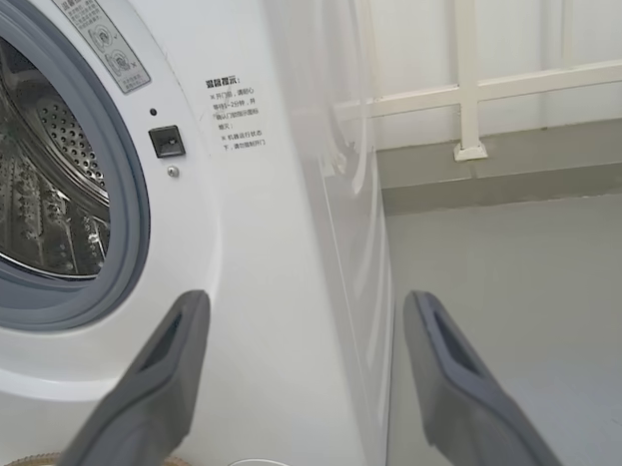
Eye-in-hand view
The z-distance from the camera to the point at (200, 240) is 15.1 inches.
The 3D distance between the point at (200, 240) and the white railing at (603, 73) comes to 37.1 inches.
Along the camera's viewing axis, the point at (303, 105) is 13.0 inches out.
